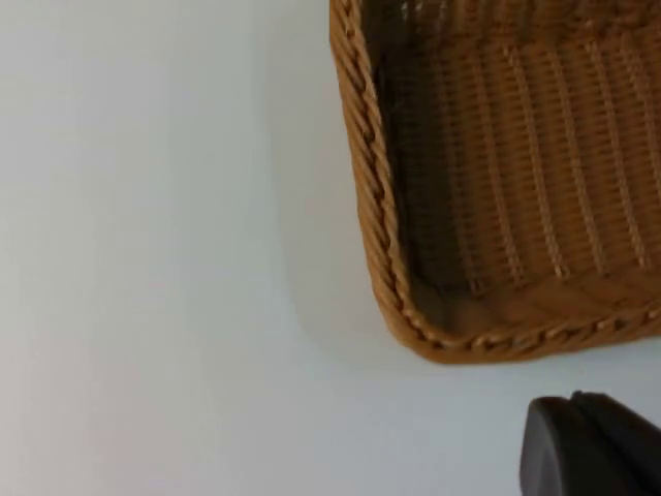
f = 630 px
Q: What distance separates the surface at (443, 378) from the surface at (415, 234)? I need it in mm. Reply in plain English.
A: approx 77 millimetres
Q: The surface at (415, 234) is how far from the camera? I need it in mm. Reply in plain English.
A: 336 millimetres.
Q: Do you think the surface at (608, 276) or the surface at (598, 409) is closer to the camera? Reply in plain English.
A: It's the surface at (598, 409).
